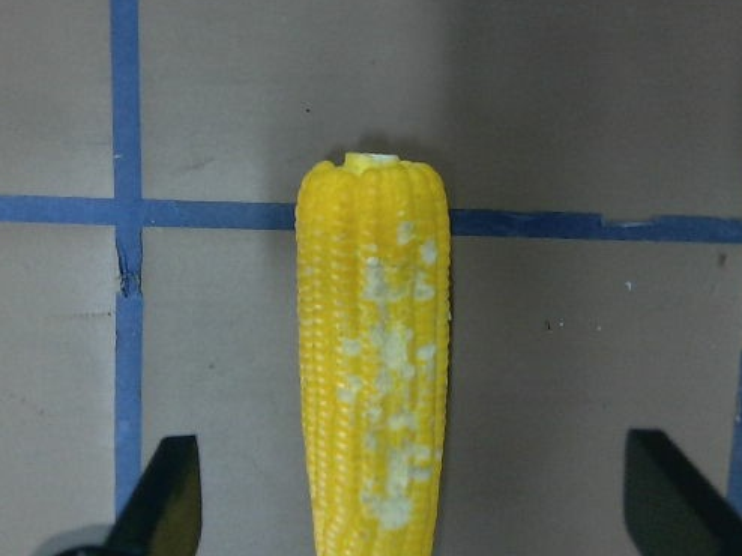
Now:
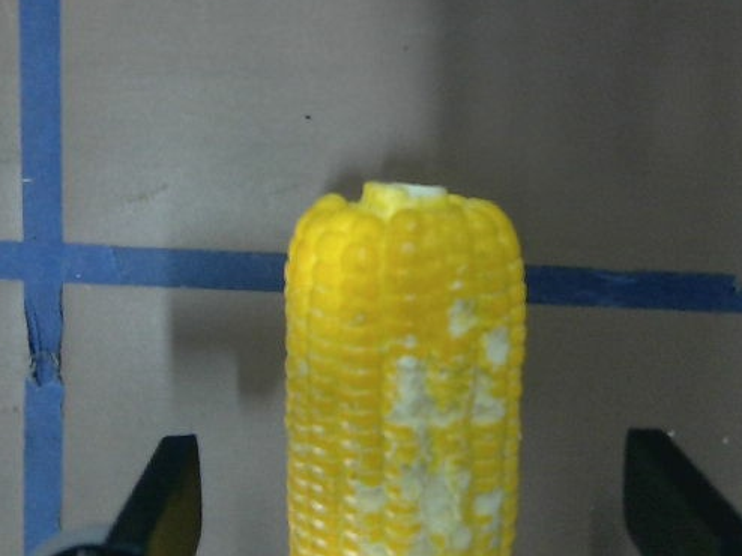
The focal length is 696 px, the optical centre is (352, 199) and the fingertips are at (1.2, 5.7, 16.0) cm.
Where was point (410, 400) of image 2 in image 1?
[374, 285]
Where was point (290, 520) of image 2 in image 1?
[301, 374]
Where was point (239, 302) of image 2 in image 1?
[264, 237]
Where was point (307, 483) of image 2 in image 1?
[312, 343]
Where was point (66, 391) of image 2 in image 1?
[145, 300]
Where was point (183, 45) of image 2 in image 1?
[224, 63]
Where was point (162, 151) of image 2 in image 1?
[210, 134]
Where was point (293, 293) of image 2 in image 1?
[301, 223]
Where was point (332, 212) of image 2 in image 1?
[325, 172]
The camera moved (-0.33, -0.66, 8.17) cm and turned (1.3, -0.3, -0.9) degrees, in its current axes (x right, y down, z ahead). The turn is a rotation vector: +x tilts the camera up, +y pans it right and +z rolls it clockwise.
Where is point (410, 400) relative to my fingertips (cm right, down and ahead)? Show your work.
In image 1: (374, 285)
Lens distortion: small
Corrected for the turn = (374, 285) rotated by (-1.3, 0.3, 0.9) degrees = (376, 301)
Disparity in y = 301 - 400 = -99 px
Pixels from centre = 301 - 199 = 102 px
Depth = (focal length × move down - pixels from centre × move ahead) / disparity = (696 × (-0.66) - 102 × 8.17) / (-99) = (-459.36 - 833.34) / (-99) = -1292.7 / (-99) = 13.1 cm
Right of the camera = (x - centre x) × depth / focal length = (410 - 352) × 13.1 / 696 = 1.1 cm
Down from the camera = (y - centre y) × depth / focal length = (400 - 199) × 13.1 / 696 = 3.8 cm
From the fingertips = (right, down, depth) - fingertips = (1.1, 3.8, 13.1) - (1.2, 5.7, 16.0) = (-0.1, -1.9, -2.9) cm
Between the fingers? no
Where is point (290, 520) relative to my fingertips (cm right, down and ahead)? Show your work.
In image 1: (301, 374)
Lens distortion: small
Corrected for the turn = (301, 374) rotated by (-1.3, 0.3, 0.9) degrees = (301, 390)
Disparity in y = 390 - 520 = -130 px
Pixels from centre = 390 - 199 = 191 px
Depth = (focal length × move down - pixels from centre × move ahead) / disparity = (696 × (-0.66) - 191 × 8.17) / (-130) = (-459.36 - 1560.47) / (-130) = -2019.83 / (-130) = 15.5 cm
Right of the camera = (x - centre x) × depth / focal length = (290 - 352) × 15.5 / 696 = -1.4 cm
Down from the camera = (y - centre y) × depth / focal length = (520 - 199) × 15.5 / 696 = 7.1 cm
From the fingertips = (right, down, depth) - fingertips = (-1.4, 7.1, 15.5) - (1.2, 5.7, 16.0) = (-2.6, 1.4, -0.5) cm
Between the fingers? maybe
